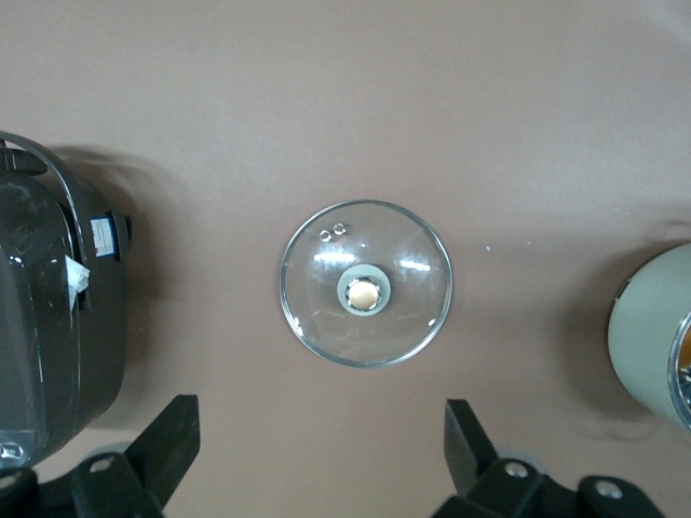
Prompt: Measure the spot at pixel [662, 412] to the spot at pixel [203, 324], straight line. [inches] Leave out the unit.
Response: 23.7

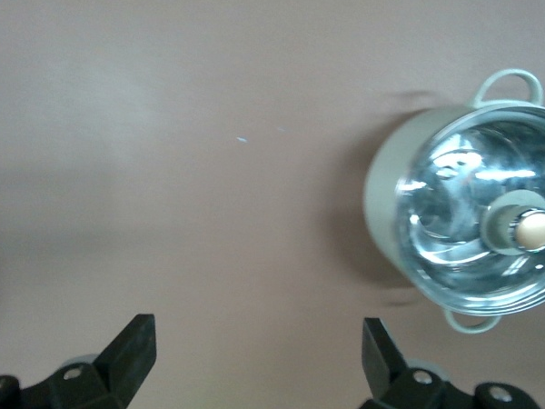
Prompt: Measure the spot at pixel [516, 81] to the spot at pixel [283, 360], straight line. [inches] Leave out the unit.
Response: 21.4

